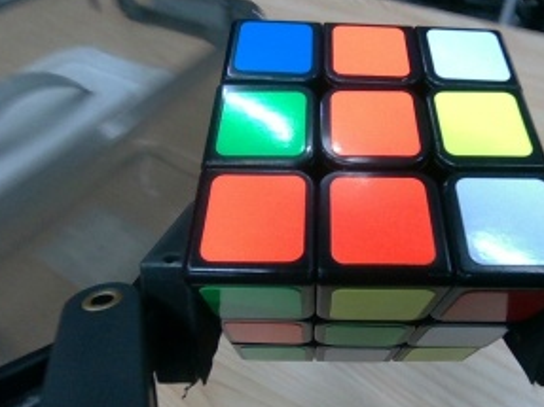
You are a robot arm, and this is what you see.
### Can you see a scrambled puzzle cube? True or false?
True.

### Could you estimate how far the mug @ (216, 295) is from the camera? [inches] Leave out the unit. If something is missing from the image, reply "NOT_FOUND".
NOT_FOUND

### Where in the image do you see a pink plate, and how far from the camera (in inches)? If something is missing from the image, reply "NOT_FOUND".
NOT_FOUND

